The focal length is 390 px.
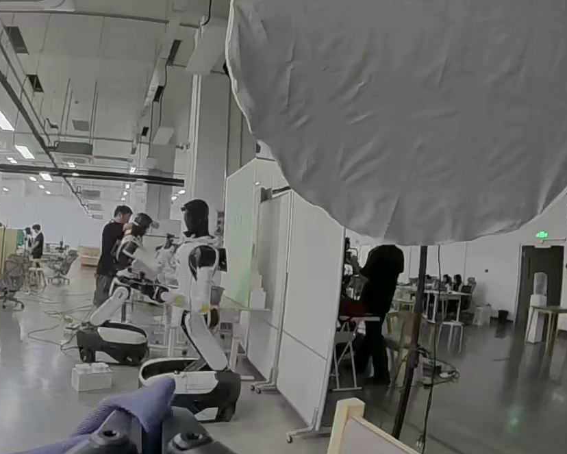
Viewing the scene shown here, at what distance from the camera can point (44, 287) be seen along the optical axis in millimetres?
5609

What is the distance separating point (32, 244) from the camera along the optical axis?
216.34 inches

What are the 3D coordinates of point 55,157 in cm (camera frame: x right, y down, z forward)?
(-406.8, -135.1, 613.4)

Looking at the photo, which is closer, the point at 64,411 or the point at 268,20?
the point at 268,20

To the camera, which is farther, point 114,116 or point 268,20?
point 114,116

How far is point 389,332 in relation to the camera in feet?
13.72

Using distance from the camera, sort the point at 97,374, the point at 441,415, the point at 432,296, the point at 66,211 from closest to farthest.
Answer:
the point at 97,374, the point at 441,415, the point at 66,211, the point at 432,296

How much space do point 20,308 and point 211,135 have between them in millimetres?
4062

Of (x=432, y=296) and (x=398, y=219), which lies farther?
(x=432, y=296)

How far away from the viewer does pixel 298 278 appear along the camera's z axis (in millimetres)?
3101

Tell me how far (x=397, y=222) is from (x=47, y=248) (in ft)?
21.86

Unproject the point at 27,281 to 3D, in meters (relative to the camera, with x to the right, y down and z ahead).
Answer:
(-4.215, 0.917, 5.438)

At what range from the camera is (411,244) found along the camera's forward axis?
950 millimetres

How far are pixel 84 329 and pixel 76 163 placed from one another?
4.22 meters

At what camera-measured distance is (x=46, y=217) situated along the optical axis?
19.592 feet

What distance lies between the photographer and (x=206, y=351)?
102.84 inches

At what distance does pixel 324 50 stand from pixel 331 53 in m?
0.01

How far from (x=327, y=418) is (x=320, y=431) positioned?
0.23 meters

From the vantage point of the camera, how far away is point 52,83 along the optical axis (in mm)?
6193

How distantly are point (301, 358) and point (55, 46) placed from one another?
20.884 ft

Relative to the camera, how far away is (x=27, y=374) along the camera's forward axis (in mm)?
2652

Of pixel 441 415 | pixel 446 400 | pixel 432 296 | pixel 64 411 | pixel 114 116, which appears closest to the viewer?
pixel 64 411

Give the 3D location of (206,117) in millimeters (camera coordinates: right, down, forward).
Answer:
(-1146, -1733, 5910)
